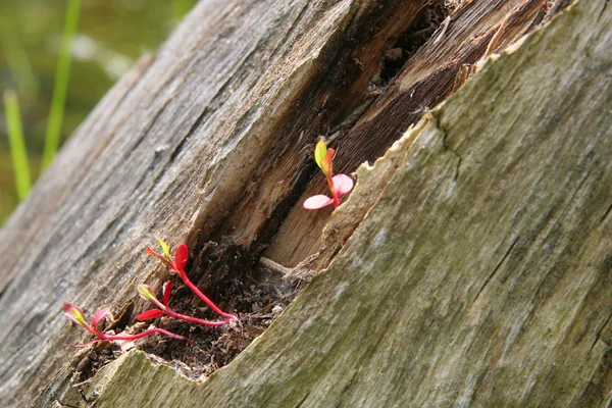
What's the depth to the red plant stem seen at (141, 335)?
Answer:
29.0 centimeters
The small plant sprout seen at (102, 335) — depth?
Answer:
29.4 centimeters
Tell me how far into the scene the point at (288, 141) sits, measured from the camera.
Answer:
30.5 centimeters
Tell me how far into the scene the point at (293, 142) sits, measured from the camera.
Answer:
30.5 centimeters
Now find how far the red plant stem seen at (141, 335) is from the small plant sprout seen at (102, 335).
Answer:
1.4 centimeters
What distance separates the point at (372, 132) from the camera?
Answer:
29.5 centimeters
At what distance from the camera does the point at (406, 100) appear?
Answer:
29.2 centimeters
How far is the point at (406, 100) located from the point at (293, 142)?
Answer:
4.1 centimeters
